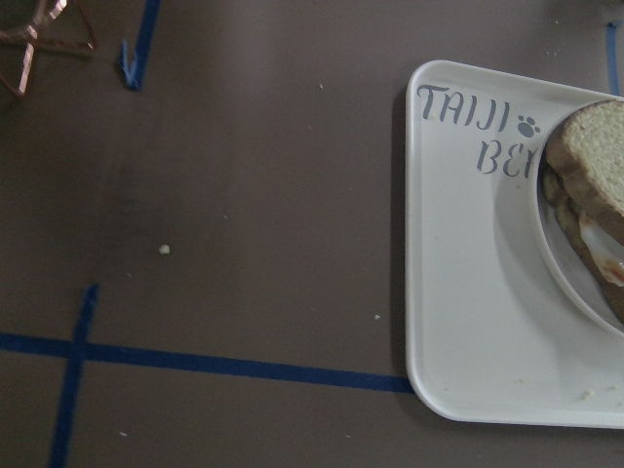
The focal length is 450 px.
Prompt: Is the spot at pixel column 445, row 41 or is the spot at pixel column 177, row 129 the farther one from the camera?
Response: Probably the spot at pixel column 445, row 41.

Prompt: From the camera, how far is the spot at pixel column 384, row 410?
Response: The camera is 31.1cm from the spot at pixel column 384, row 410.

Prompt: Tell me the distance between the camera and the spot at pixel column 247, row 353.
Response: I'd estimate 31.3cm.

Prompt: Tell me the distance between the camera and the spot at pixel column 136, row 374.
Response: Its depth is about 30.1cm.

